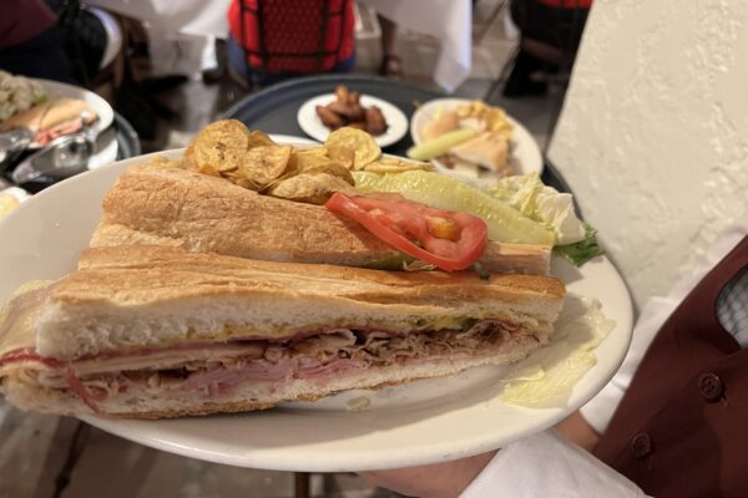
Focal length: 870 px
Measure the pile of potato chips located at (x=288, y=162) for me, longest side. Use m. Reply in plain English.
The physical length of the pile of potato chips located at (x=288, y=162) comes to roughly 0.115 metres.
What is the Euclidean distance between the sandwich half located at (x=256, y=224) and the pile of potato chips located at (x=288, y=162) in m? Reply in plain English.
Straight-line distance, the sandwich half located at (x=256, y=224) to the pile of potato chips located at (x=288, y=162): 0.040 metres.
I wonder which is bigger, the tomato slice located at (x=418, y=227) or the sandwich half located at (x=256, y=224). Reply in plain English.
Of the tomato slice located at (x=418, y=227) and the sandwich half located at (x=256, y=224), the bigger one in real life is the sandwich half.
